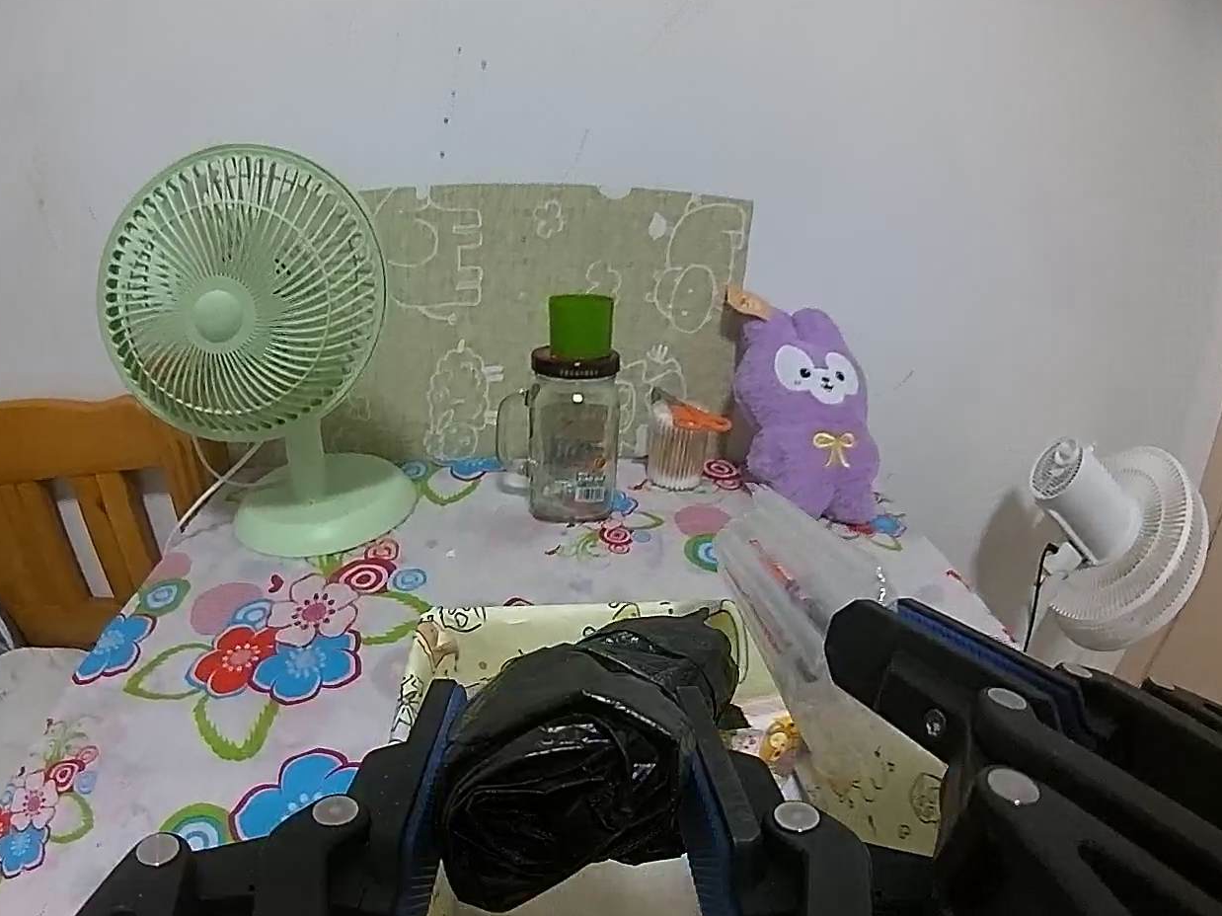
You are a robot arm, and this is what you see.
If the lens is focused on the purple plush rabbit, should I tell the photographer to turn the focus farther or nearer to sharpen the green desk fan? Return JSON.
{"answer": "nearer"}

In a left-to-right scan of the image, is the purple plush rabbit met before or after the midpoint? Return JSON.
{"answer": "after"}

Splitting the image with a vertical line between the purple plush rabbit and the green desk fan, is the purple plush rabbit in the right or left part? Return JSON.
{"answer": "right"}

